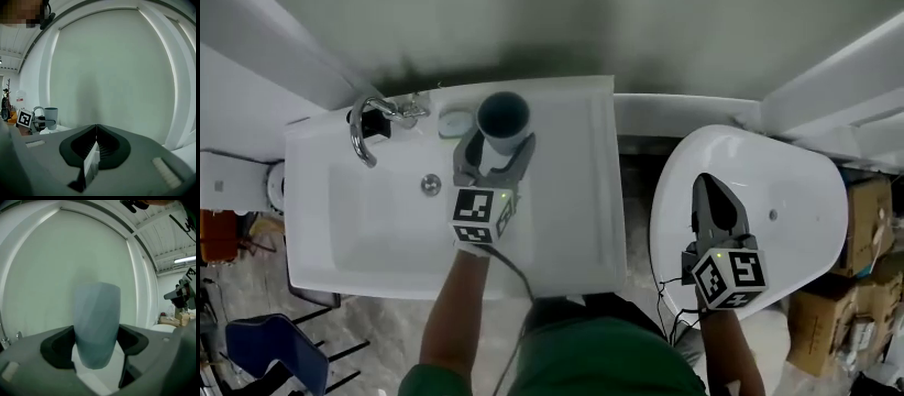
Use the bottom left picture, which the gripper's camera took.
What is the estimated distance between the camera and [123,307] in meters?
0.644

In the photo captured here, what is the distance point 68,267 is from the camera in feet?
1.133

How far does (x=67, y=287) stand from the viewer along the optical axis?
0.339 metres

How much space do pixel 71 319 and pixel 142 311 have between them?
3.701 feet

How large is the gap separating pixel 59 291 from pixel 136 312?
1.159m

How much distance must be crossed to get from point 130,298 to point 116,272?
397mm

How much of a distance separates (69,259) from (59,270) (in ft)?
0.400

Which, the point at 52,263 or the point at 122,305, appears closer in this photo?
the point at 52,263

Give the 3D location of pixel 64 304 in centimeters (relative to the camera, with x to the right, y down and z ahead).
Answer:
(-20.9, 4.5, 32.5)

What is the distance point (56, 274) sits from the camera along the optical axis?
30.3 centimetres

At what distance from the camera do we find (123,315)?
648 millimetres

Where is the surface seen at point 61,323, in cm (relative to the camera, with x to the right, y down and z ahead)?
(-22.5, 16.0, 30.6)

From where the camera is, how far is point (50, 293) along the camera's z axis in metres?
0.281

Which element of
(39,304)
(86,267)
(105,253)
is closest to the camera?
(39,304)

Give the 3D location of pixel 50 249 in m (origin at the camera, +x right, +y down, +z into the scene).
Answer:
(-0.342, -0.361, 0.269)

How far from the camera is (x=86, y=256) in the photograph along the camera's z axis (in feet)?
1.396

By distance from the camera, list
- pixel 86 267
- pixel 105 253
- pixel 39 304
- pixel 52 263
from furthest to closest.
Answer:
pixel 105 253 > pixel 86 267 > pixel 52 263 > pixel 39 304

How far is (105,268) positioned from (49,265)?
47.9 centimetres

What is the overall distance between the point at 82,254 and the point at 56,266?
0.797ft

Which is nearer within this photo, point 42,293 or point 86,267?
point 42,293

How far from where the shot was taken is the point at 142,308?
0.903 m

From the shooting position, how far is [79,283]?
1.269 feet

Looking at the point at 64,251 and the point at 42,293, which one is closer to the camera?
the point at 42,293
